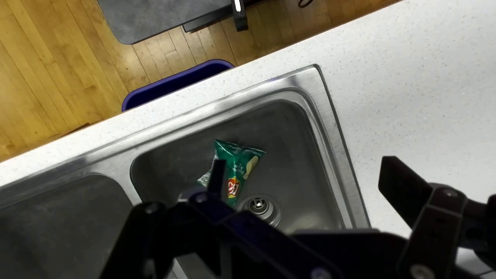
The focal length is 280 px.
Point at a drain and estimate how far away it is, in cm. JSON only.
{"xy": [259, 204], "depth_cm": 73.7}
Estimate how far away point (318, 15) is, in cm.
127.2
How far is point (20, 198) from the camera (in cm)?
55.0
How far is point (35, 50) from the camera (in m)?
1.277
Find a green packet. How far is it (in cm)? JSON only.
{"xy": [241, 156], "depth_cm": 61.9}
